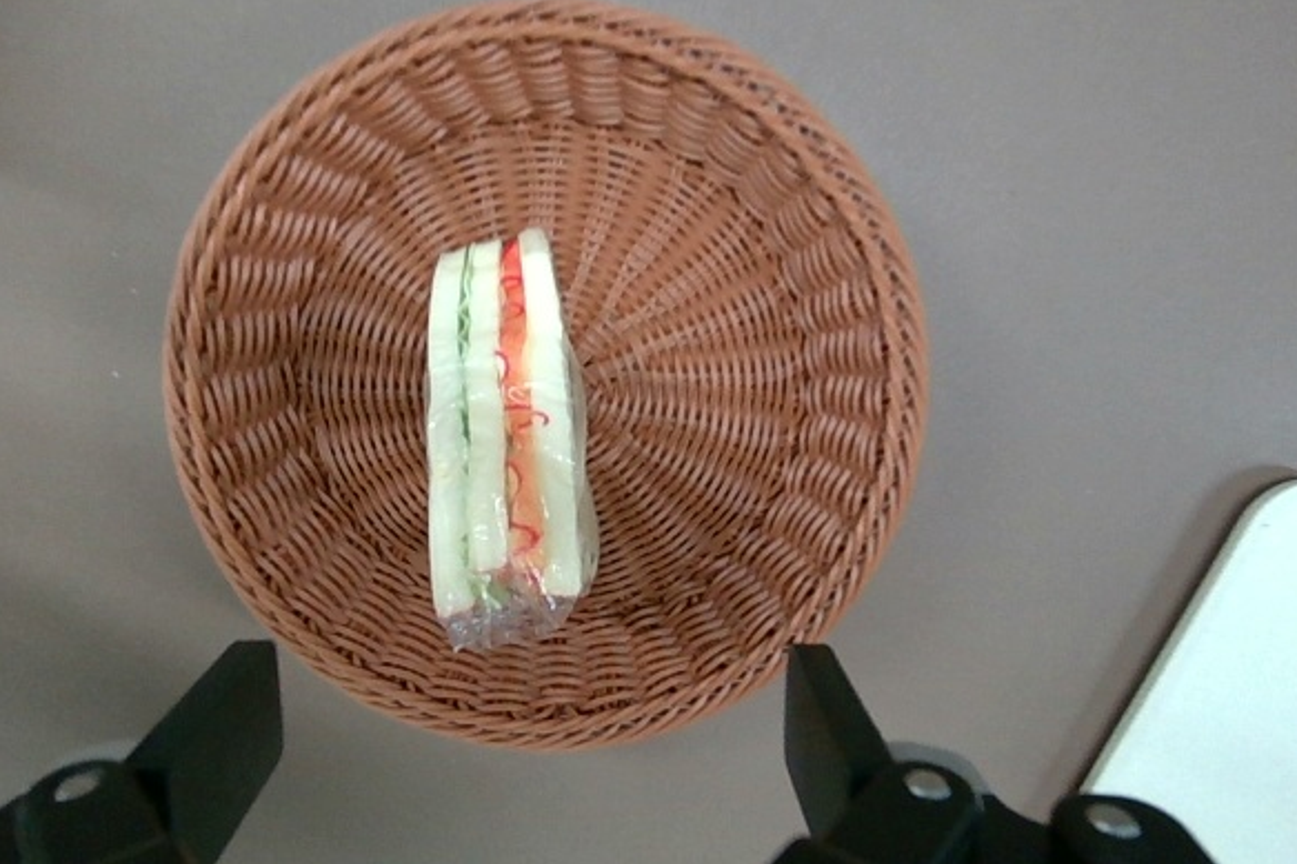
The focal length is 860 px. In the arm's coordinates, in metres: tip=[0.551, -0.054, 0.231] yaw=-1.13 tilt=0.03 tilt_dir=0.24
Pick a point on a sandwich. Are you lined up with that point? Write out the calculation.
Sandwich: at (511, 438)
Spot straight below the gripper: (561, 492)
Offset right in the image ~ -0.017 m
Offset up in the image ~ 0.016 m
Image right, in the arm's axes = (cos(yaw), sin(yaw)) = (cos(-1.13), sin(-1.13)) = (0.427, -0.904)
Image up, in the arm's axes = (-sin(yaw), cos(yaw)) = (0.904, 0.427)
Move = offset right * image right + offset up * image up = -0.017 * (0.427, -0.904) + 0.016 * (0.904, 0.427) = (0.007, 0.022) m
Target = tip + move = (0.551, -0.054) + (0.007, 0.022) = (0.558, -0.032) m
Length of the move = sqrt(0.007**2 + 0.022**2) = 0.023 m
Lined up (within 0.02 m)? 0.023 >= 0.02, so no
